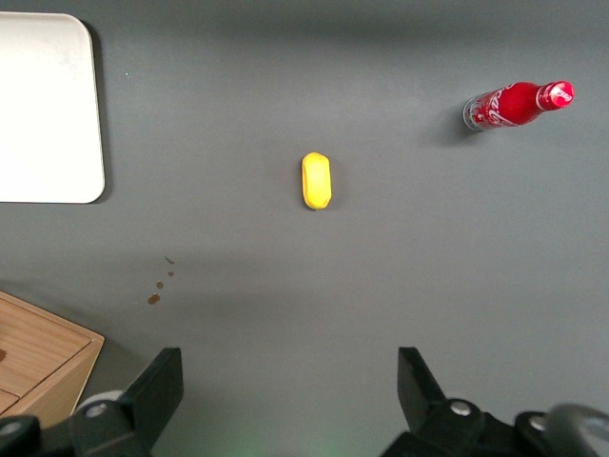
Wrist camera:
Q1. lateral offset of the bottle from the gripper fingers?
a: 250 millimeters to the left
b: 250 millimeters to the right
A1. b

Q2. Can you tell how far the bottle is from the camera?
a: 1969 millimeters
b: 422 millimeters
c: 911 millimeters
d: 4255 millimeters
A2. b

